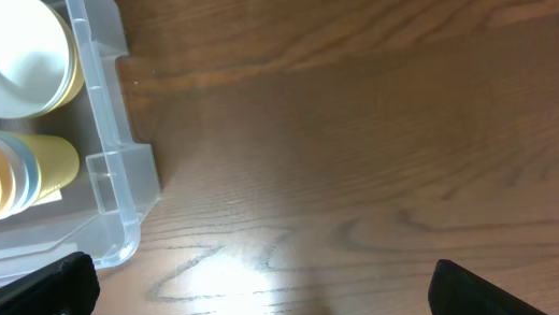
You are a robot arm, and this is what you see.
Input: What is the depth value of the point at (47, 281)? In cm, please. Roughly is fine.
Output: 8
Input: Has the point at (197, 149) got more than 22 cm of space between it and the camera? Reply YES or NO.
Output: YES
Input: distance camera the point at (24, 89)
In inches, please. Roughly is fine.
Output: 13
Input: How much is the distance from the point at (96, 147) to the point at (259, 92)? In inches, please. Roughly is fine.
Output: 8
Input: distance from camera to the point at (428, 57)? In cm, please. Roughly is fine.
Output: 39
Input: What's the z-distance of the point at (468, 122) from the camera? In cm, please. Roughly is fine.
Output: 40
